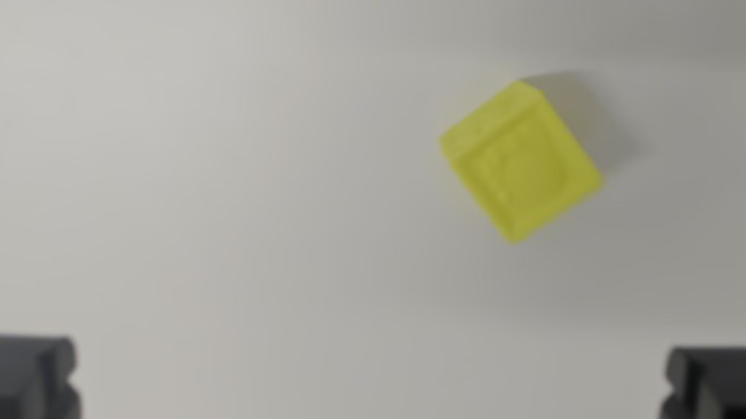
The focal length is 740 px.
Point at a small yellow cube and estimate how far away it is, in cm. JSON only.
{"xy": [515, 154], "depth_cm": 35.4}
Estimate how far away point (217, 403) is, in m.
0.433
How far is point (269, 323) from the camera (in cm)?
42.2
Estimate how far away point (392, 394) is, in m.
0.431
